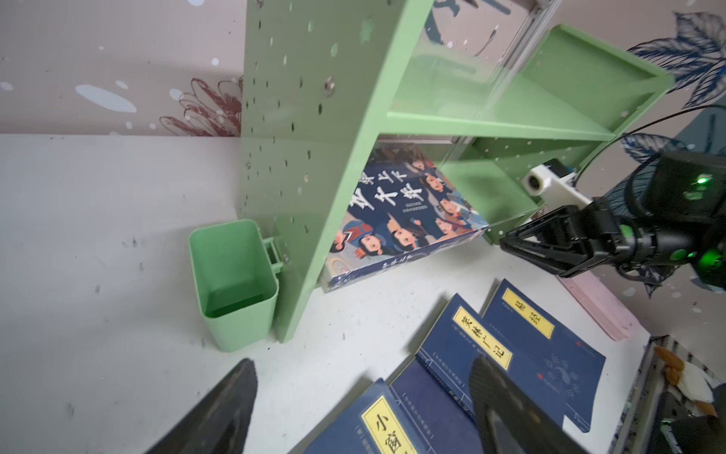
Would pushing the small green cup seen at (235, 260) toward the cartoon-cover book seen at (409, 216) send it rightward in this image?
yes
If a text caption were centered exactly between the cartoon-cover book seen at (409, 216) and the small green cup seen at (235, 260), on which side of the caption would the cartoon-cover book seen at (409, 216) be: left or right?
right
